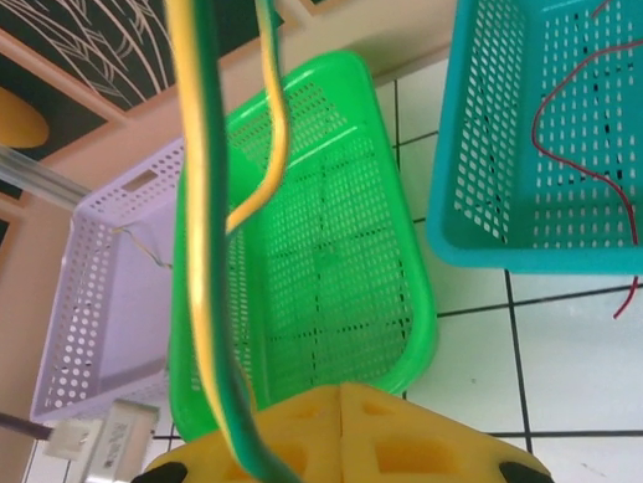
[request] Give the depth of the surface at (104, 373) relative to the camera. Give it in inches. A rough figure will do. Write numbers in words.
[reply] twenty-seven inches
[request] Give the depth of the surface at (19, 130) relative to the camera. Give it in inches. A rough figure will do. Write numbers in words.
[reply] thirty-one inches
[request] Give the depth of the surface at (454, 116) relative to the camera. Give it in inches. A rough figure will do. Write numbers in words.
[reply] fifteen inches
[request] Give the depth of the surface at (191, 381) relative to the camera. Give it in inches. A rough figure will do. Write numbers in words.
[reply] eighteen inches
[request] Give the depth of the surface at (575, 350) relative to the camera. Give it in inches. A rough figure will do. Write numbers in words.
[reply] fourteen inches
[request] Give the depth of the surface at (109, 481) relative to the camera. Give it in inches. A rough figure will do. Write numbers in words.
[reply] nine inches
